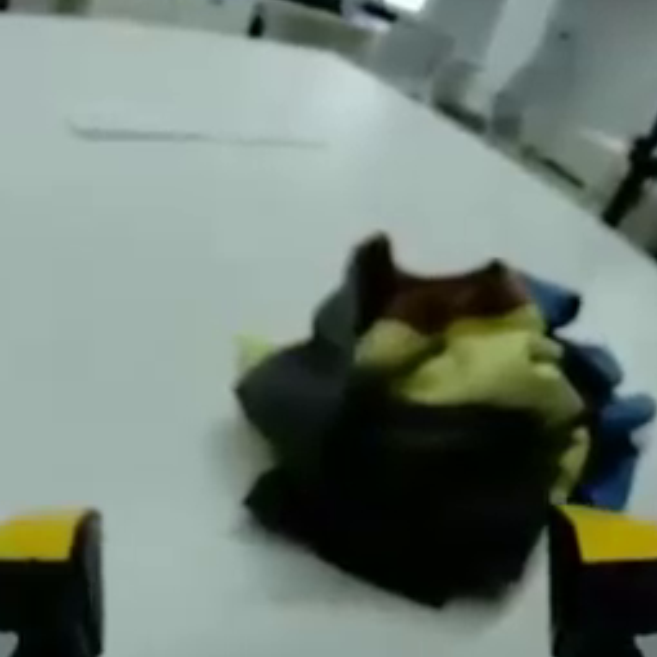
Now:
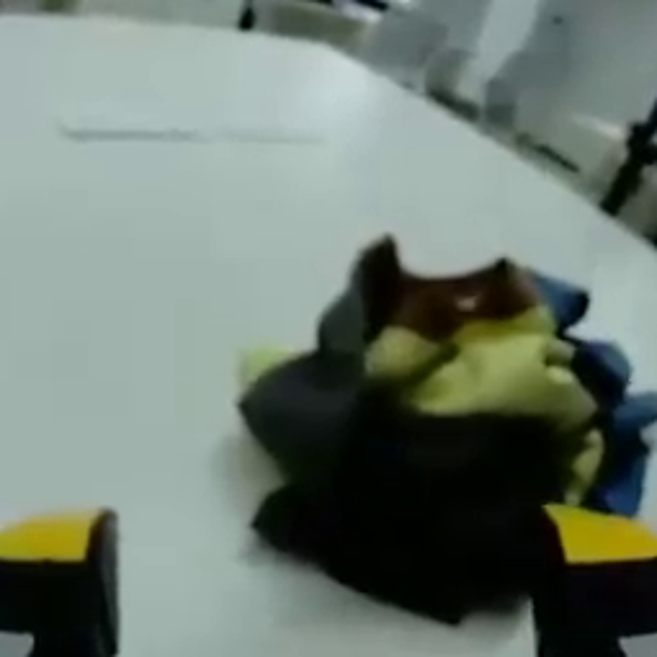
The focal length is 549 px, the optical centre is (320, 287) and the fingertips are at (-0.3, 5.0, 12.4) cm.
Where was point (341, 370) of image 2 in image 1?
[334, 359]
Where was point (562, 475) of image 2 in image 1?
[549, 469]
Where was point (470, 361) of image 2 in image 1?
[458, 355]
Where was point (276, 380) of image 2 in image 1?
[274, 366]
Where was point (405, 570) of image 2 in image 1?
[395, 554]
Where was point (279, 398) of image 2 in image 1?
[276, 384]
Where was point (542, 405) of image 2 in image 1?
[529, 399]
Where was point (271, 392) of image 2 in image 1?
[269, 378]
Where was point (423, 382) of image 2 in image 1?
[413, 373]
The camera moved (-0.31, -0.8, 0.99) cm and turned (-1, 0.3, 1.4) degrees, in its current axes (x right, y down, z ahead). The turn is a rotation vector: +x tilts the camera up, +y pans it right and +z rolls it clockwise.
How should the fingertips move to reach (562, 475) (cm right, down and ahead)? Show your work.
Match in image 1: (549, 469)
Lens distortion: too large to triangulate
Depth ≈ 23.9 cm
Right of the camera ≈ 11.9 cm
Down from the camera ≈ 9.2 cm
From the fingertips = (right, down, depth) - fingertips = (11.9, 9.2, 23.9) - (-0.3, 5.0, 12.4) = (12.2, 4.2, 11.5) cm
Would the fingertips close on that exact spot? no
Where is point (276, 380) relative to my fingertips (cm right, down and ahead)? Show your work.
Match in image 1: (274, 366)
Lens distortion: small
With the camera's turn undone = (274, 366) rotated by (1, -0.3, -1.4) degrees = (273, 357)
Parallax in y = 357 - 380 = -23 px
Pixels from centre = 357 - 287 = 70 px
Depth = (focal length * move down - pixels from centre * move ahead) / parallax = (549 * (-0.8) - 70 * 0.99) / (-23) = (-439.2 - 69.3) / (-23) = -508.5 / (-23) = 22.1 cm
Right of the camera = (x - centre x) * depth / focal length = (276 - 320) * 22.1 / 549 = -1.8 cm
Down from the camera = (y - centre y) * depth / focal length = (380 - 287) * 22.1 / 549 = 3.7 cm
From the fingertips = (right, down, depth) - fingertips = (-1.8, 3.7, 22.1) - (-0.3, 5.0, 12.4) = (-1.5, -1.3, 9.7) cm
Would the fingertips close on that exact spot? no
